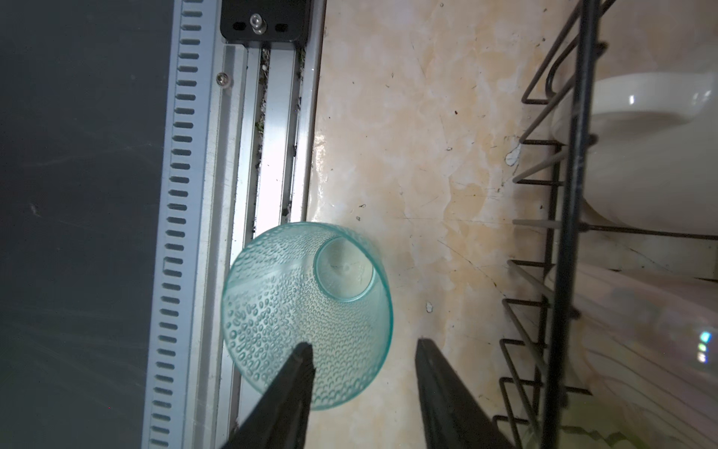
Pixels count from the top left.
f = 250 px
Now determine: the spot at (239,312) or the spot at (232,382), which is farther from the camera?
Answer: The spot at (232,382).
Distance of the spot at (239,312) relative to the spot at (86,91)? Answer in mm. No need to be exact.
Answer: 261 millimetres.
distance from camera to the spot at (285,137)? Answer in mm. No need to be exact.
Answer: 208 millimetres.
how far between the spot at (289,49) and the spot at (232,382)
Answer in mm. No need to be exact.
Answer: 266 millimetres.
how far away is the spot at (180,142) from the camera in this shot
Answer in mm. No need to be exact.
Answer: 216 millimetres.
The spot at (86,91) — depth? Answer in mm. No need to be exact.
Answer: 225 millimetres.
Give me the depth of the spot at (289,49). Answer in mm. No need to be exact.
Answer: 204 millimetres.
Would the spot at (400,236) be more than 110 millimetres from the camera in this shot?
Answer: Yes.
